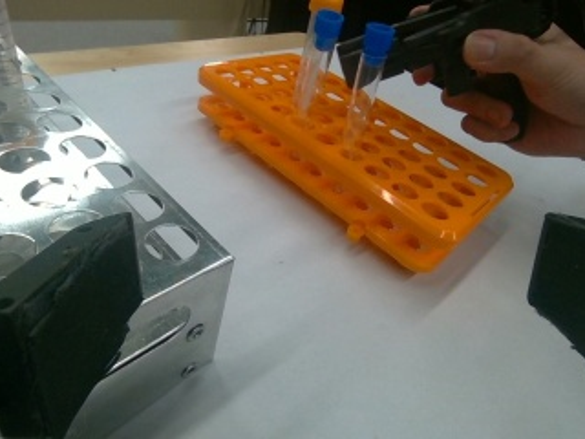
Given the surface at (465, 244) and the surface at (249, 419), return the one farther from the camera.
surface at (465, 244)
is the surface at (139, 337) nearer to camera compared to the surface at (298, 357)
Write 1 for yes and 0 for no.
1
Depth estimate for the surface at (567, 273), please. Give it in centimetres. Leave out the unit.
8
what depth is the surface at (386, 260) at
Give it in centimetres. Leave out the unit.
27
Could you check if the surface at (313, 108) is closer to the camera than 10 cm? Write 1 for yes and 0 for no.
0
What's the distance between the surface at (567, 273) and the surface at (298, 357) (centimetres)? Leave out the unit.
15
